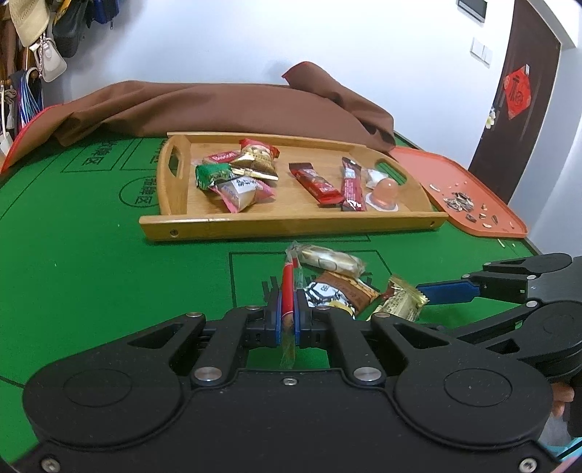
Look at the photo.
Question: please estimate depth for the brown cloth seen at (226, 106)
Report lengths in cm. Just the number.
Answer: 46.0

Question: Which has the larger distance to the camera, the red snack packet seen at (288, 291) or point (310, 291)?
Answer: point (310, 291)

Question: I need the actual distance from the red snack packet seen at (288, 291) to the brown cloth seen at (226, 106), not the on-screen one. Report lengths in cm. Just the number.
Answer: 43.0

